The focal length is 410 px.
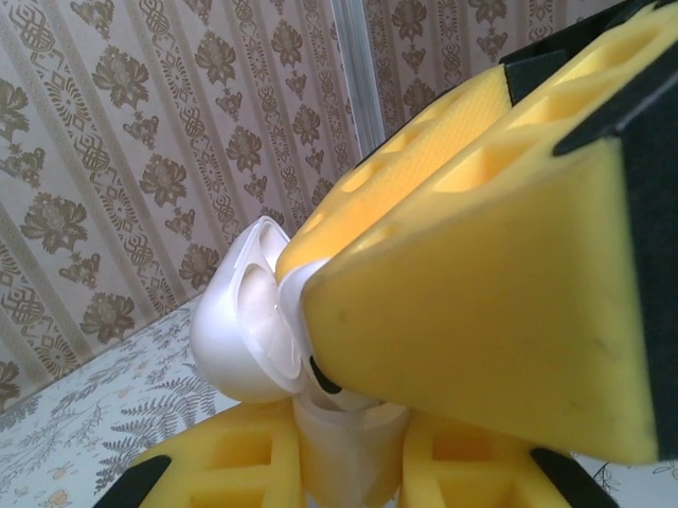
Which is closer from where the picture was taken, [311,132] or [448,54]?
[448,54]

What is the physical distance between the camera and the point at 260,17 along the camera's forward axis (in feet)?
2.10

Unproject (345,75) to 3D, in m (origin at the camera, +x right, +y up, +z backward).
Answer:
(0.006, 0.345, -0.793)

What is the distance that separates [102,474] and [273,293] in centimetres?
36.0

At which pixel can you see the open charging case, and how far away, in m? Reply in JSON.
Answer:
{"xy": [244, 328], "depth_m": 0.061}

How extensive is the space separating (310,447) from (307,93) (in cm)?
74.0

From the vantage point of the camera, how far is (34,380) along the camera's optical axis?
0.49m

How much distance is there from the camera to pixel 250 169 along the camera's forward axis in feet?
2.19

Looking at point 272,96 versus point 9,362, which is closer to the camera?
point 9,362

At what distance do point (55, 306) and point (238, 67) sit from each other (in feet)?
1.37

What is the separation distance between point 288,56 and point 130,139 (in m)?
0.31

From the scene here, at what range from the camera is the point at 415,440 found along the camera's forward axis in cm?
6.5

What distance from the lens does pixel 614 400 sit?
0.04 metres

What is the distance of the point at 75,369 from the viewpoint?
517 mm

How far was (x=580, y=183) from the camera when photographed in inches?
1.40

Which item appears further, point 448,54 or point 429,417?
point 448,54

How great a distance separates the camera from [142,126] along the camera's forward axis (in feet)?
1.76

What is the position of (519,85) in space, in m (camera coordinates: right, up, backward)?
(0.036, 0.035, -0.083)
